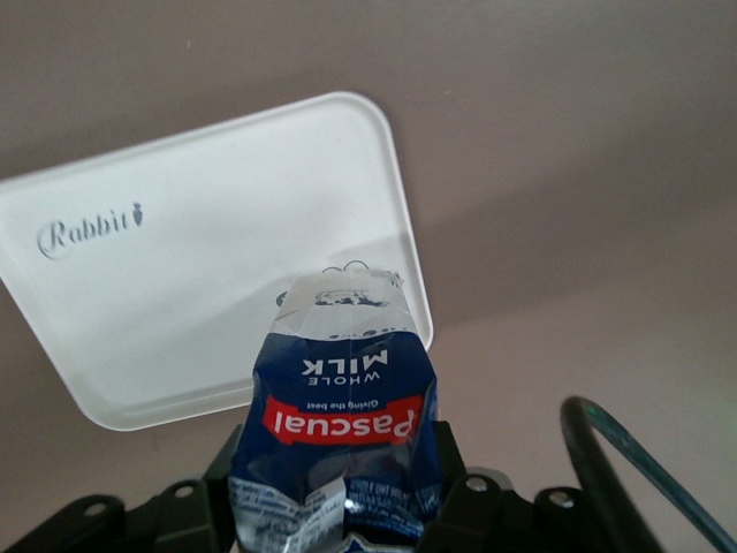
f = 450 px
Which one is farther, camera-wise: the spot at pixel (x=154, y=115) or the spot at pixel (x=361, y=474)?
spot at pixel (x=154, y=115)
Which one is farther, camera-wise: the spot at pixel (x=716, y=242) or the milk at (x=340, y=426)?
spot at pixel (x=716, y=242)
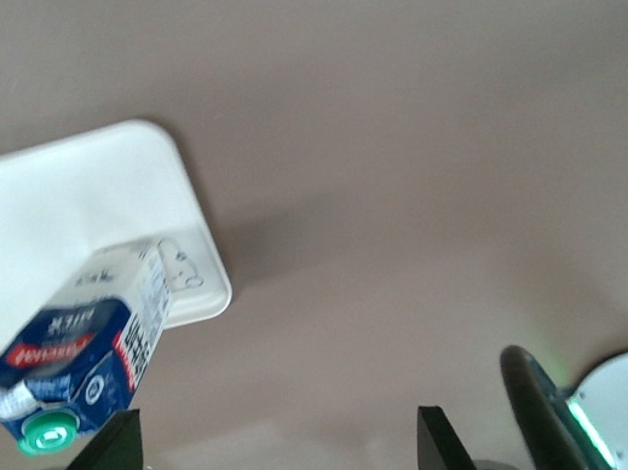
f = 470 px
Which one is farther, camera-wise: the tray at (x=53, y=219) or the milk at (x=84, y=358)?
tray
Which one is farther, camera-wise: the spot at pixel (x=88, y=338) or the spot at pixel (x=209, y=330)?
spot at pixel (x=209, y=330)
